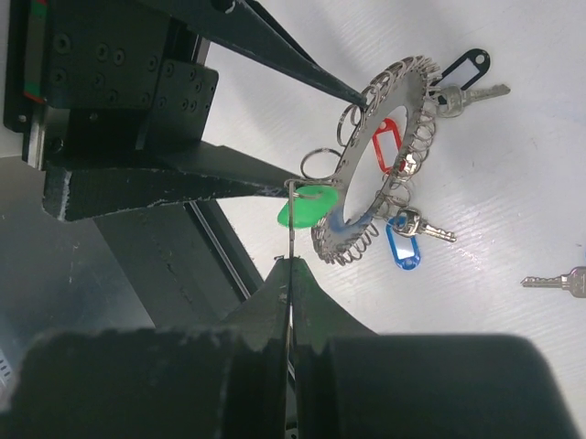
Q: please estimate depth for point (x=97, y=128)
Give it in centimetres.
A: 13.4
Q: Using depth, how far is point (x=558, y=208) from point (x=47, y=82), in centimetres?
A: 32.1
Q: Quick one: point (x=47, y=82) nearer the lens than point (x=417, y=301)? (yes/no)
A: yes
Q: Find which of point (x=167, y=52) and point (x=58, y=170) lies farther from the camera.
A: point (x=167, y=52)
Q: From point (x=97, y=128), how far is point (x=417, y=301), in centimetres?
A: 28.4
Q: Quick check: how far is point (x=534, y=337) from point (x=58, y=170), in centimetres?
A: 34.7
Q: Range to point (x=558, y=208), in centimetres?
A: 26.8
Q: Depth reading at point (x=534, y=337), in centimetres?
A: 29.3
